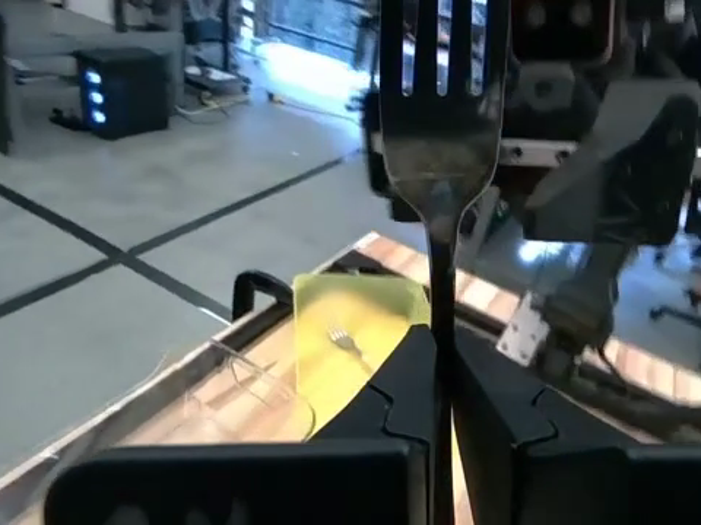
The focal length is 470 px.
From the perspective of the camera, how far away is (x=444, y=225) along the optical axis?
9.4 centimetres

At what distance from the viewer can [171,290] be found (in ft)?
6.589

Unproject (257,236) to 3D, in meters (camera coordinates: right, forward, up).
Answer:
(-0.459, 2.451, 0.128)

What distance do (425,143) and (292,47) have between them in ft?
18.017

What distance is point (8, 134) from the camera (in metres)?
2.743

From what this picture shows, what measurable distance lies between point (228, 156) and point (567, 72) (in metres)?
3.228

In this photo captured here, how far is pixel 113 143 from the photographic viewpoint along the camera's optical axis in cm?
310.9

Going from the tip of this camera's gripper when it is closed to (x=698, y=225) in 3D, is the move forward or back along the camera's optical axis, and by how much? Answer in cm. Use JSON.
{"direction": "forward", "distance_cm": 6.4}

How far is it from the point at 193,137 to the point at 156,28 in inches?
33.96

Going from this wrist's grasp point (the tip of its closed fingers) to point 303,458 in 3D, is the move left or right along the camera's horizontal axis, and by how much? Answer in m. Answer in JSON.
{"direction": "left", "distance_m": 0.025}

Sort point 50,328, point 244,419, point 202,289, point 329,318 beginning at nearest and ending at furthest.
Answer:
point 244,419 → point 329,318 → point 50,328 → point 202,289

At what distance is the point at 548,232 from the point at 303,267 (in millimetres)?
2166

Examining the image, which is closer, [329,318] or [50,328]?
[329,318]

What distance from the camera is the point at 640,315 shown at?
91.30 inches

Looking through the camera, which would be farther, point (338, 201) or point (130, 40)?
point (130, 40)

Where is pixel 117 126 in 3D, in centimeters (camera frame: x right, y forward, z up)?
(-145.1, 312.7, 85.7)

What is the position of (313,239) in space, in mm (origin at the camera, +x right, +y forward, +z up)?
(-187, 2517, 118)

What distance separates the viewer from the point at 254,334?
64.6 cm

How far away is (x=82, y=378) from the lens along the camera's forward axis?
157.9 cm

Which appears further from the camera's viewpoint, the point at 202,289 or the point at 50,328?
the point at 202,289

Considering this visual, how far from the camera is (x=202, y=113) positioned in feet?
12.453

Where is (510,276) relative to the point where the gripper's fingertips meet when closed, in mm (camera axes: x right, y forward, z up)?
(813, 2283, -52)

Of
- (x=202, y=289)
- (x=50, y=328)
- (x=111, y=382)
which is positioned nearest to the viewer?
(x=111, y=382)

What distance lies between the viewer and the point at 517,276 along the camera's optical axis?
2399mm

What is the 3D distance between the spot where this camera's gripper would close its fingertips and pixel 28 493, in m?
0.487

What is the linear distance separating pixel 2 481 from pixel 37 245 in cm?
199.8

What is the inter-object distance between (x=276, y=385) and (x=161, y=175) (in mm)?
2569
